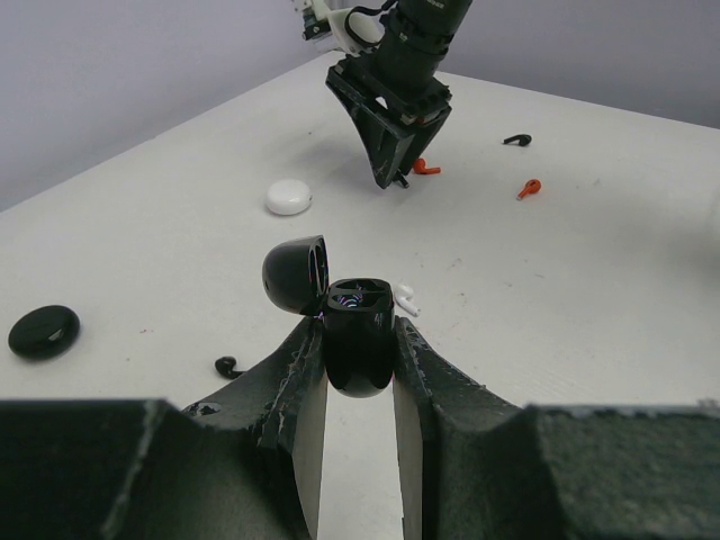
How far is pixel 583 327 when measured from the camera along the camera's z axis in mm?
342

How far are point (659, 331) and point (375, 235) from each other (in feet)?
0.821

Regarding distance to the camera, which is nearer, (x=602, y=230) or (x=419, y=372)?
(x=419, y=372)

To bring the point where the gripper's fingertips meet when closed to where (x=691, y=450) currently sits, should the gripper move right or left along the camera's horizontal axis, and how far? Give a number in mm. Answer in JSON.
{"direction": "right", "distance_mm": 24}

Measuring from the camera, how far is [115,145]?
1.922 ft

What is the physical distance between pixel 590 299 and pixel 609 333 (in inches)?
1.38

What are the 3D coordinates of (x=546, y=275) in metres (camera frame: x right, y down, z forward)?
(0.162, 0.001, 0.384)

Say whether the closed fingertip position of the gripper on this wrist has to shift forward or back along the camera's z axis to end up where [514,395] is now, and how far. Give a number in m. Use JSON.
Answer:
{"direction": "forward", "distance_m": 0.155}

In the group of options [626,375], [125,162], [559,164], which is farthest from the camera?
[125,162]

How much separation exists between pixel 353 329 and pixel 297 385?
0.033 metres

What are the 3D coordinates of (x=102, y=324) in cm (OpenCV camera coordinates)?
(-21.6, 4.2, 36.7)

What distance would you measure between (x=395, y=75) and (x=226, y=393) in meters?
0.375

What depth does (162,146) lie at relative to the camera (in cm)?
58.2

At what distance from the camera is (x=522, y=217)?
442 millimetres

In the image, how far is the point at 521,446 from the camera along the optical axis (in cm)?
3.5

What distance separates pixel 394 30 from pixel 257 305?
26.1cm

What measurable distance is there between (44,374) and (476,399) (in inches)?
14.52

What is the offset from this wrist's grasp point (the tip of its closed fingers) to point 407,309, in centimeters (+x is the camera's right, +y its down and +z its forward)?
(3.9, 1.1, 21.2)

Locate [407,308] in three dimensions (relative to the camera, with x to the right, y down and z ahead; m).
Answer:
(0.039, 0.028, 0.361)

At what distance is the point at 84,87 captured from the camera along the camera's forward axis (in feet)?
1.737

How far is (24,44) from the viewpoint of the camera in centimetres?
46.9

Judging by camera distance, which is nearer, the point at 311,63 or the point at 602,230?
the point at 602,230

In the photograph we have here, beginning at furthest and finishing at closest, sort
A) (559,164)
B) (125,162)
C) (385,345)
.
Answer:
(125,162), (559,164), (385,345)

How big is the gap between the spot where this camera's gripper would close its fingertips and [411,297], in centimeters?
22.5

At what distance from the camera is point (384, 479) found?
268mm

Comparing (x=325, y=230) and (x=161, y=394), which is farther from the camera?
(x=325, y=230)

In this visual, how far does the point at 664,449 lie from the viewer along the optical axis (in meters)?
0.031
